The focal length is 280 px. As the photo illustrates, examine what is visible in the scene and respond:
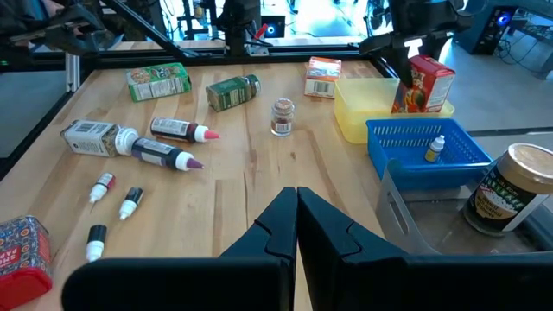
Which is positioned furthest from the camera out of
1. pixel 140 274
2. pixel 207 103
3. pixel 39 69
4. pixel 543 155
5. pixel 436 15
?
pixel 39 69

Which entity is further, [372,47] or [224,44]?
[224,44]

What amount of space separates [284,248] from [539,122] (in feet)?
9.196

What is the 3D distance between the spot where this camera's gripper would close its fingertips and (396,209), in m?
0.255

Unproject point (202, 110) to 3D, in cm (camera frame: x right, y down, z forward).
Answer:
(-14.6, -8.9, 57.1)

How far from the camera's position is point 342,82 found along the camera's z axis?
533mm

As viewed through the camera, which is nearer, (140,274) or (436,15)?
(140,274)

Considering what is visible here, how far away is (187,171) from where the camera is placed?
0.440m

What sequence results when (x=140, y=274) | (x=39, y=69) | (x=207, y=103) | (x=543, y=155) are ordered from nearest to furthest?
(x=140, y=274) < (x=543, y=155) < (x=207, y=103) < (x=39, y=69)

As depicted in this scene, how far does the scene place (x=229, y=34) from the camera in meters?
0.700

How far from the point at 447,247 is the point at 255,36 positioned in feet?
2.100

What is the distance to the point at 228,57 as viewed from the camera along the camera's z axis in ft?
2.382

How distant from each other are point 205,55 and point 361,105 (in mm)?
417

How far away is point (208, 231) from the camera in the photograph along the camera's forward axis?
0.360m

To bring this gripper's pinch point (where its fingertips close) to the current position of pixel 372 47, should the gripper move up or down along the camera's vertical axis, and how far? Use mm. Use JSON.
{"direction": "up", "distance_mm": 192}

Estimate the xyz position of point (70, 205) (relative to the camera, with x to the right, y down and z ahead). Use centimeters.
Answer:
(-28.2, 7.1, 38.4)

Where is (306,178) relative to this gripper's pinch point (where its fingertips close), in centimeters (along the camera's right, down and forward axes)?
(3.9, 1.9, 32.5)

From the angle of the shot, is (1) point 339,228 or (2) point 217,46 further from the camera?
(2) point 217,46

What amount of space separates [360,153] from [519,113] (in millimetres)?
2428

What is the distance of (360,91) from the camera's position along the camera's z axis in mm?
549

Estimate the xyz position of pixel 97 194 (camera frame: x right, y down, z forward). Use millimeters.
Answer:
(-244, 57, 383)

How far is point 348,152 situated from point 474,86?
8.668 feet

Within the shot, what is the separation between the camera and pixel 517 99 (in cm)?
229.6

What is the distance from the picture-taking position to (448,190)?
411mm

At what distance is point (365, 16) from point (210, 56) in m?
2.757

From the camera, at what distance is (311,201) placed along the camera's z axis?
0.091m

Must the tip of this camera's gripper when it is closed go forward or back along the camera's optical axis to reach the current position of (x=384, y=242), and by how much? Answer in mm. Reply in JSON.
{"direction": "back", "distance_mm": 45}
